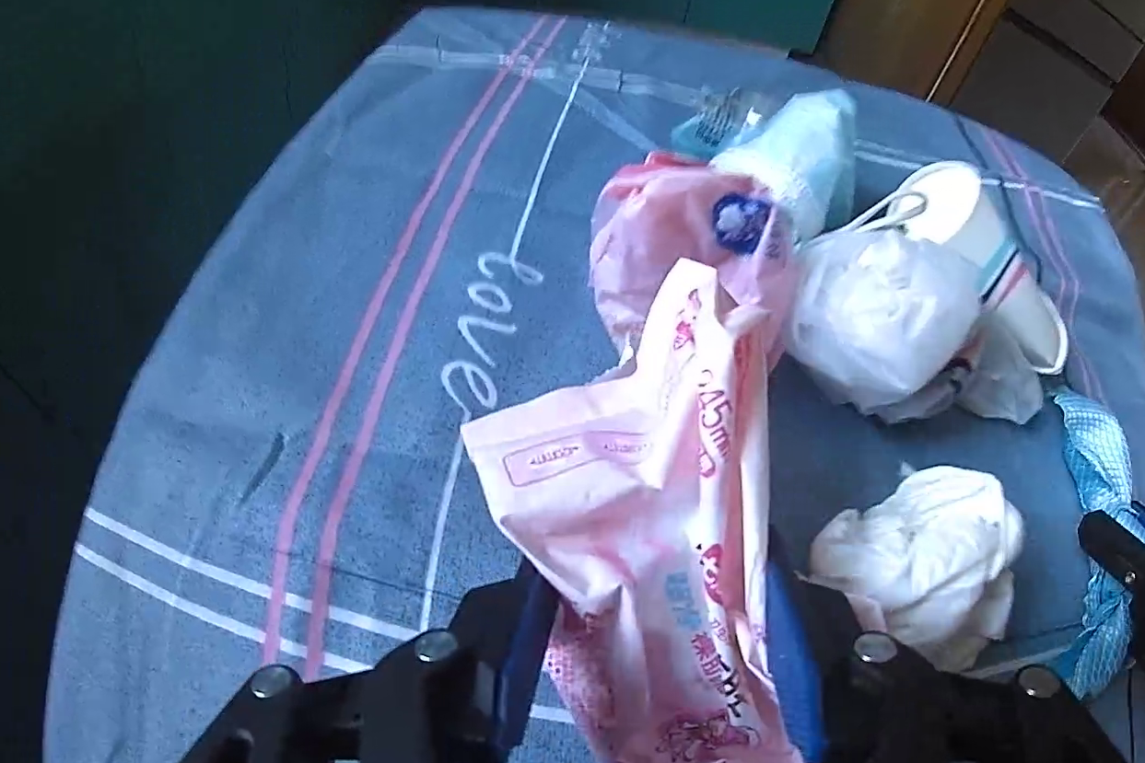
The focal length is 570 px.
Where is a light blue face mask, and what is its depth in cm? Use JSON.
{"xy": [800, 151], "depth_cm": 19.4}
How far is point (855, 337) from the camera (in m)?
0.160
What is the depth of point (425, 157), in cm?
23.4
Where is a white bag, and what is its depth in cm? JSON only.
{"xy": [928, 558], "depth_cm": 13.3}
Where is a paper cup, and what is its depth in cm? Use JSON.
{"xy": [959, 217], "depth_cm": 18.8}
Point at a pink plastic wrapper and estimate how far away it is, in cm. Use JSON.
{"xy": [667, 209], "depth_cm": 15.3}
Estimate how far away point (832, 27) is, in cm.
140.7
